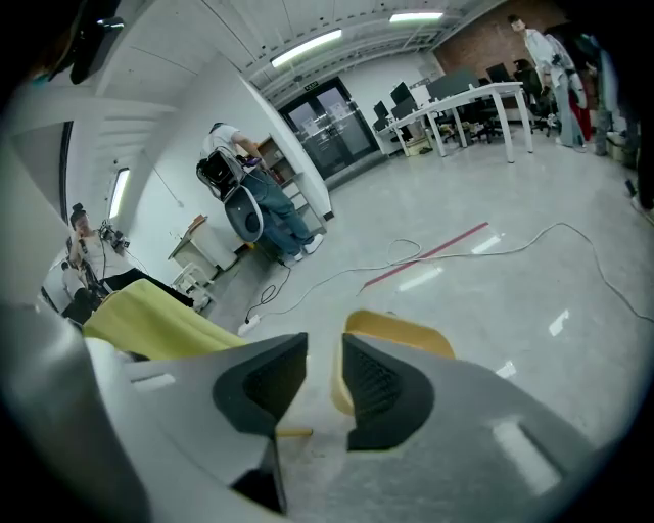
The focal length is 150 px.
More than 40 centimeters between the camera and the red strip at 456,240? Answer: yes
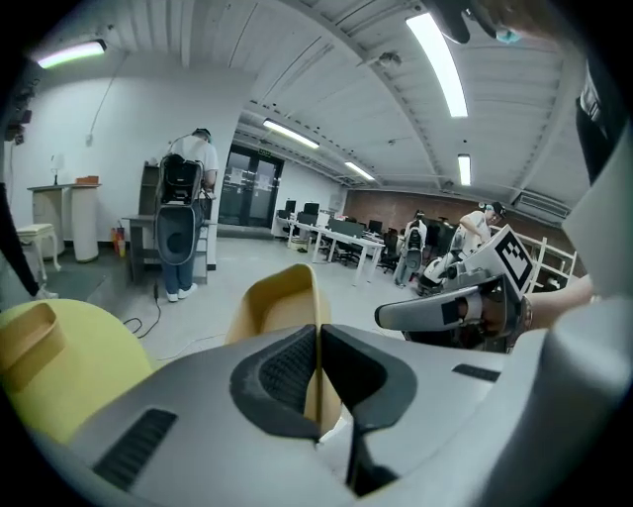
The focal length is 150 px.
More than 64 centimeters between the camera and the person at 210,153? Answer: yes
